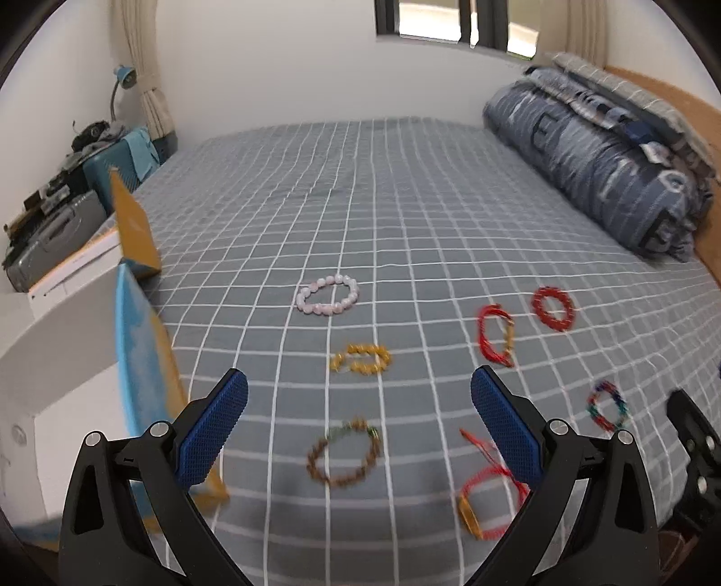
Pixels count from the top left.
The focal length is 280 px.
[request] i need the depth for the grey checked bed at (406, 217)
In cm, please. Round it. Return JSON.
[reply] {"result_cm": 50}
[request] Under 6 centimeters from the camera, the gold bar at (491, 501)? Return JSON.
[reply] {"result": false}
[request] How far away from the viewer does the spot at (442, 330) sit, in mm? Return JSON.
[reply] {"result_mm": 296}
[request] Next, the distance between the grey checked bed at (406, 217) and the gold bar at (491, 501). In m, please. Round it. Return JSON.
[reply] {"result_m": 0.47}
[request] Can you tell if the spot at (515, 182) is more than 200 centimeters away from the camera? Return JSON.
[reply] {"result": false}
